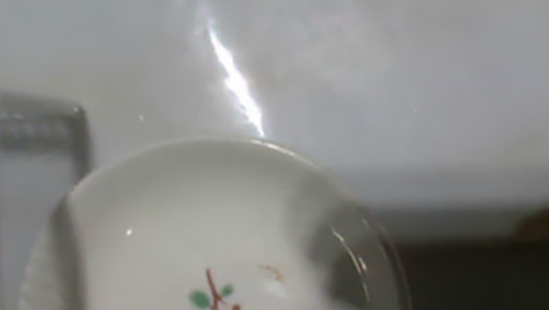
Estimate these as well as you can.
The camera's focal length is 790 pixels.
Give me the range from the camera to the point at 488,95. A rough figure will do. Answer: 22 cm
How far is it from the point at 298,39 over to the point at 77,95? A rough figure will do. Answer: 6 cm
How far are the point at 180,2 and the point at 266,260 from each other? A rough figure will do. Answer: 8 cm
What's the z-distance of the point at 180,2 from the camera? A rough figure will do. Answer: 22 cm
